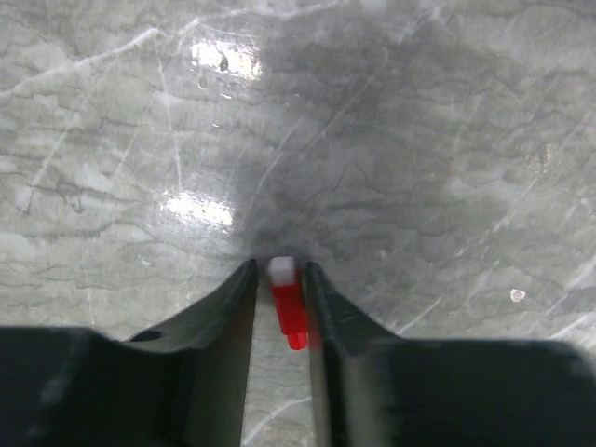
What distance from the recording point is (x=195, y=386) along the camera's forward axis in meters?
0.062

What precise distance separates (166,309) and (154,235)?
0.117 ft

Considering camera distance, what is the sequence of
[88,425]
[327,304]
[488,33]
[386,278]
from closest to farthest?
[88,425] < [327,304] < [488,33] < [386,278]

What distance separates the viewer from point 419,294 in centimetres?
15.7

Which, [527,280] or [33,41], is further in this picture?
[527,280]

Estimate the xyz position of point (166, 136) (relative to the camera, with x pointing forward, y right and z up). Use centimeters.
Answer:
(13.2, -4.8, 3.3)

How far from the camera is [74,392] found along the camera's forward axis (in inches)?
1.38

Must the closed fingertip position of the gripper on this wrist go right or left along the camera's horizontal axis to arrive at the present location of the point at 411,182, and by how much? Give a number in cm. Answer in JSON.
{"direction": "right", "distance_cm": 5.0}

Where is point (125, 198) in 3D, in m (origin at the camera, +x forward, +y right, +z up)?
(0.141, -0.067, 0.011)

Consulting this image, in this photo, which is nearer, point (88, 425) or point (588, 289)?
point (88, 425)

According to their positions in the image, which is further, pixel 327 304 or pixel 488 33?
pixel 488 33

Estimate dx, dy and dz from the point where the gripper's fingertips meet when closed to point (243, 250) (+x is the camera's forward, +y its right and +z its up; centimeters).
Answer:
(0.0, -1.6, 0.7)

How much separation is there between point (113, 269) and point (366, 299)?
0.109 metres

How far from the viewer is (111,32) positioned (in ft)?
0.393

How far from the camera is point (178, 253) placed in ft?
0.492

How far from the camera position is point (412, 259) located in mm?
151

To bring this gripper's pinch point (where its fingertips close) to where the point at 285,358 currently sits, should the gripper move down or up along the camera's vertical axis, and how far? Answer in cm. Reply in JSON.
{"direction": "down", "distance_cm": 4.5}

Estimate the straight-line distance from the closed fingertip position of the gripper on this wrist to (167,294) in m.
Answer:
0.052

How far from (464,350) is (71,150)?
0.483 feet

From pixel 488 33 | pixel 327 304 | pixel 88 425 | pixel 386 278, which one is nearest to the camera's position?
pixel 88 425

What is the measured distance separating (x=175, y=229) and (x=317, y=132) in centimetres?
6.8

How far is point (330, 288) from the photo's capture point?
109mm

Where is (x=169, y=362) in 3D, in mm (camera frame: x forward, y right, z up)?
(50, -18, -19)

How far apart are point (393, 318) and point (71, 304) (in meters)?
0.143

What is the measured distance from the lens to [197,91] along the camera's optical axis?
0.416 ft

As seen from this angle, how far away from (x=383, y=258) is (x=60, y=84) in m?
0.136

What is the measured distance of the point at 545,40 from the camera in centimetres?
12.1
